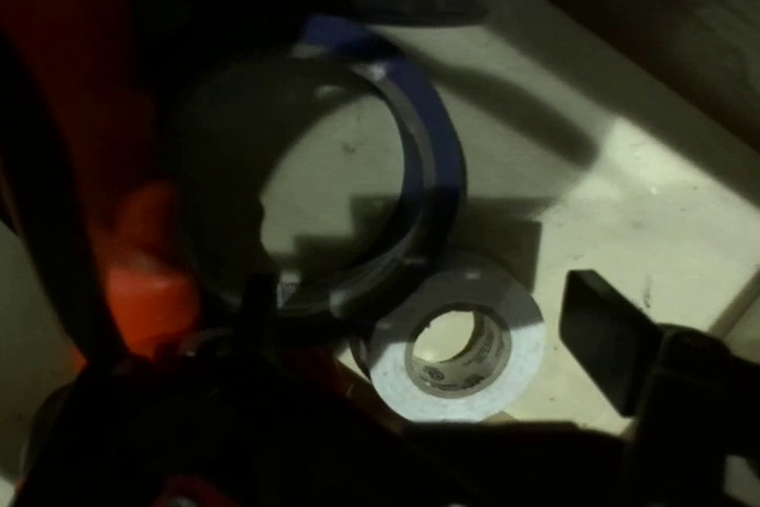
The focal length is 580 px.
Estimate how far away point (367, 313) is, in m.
0.177
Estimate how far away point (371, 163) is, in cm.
18.2
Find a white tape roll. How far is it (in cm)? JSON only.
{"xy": [460, 389], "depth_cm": 19.4}
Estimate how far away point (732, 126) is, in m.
0.185
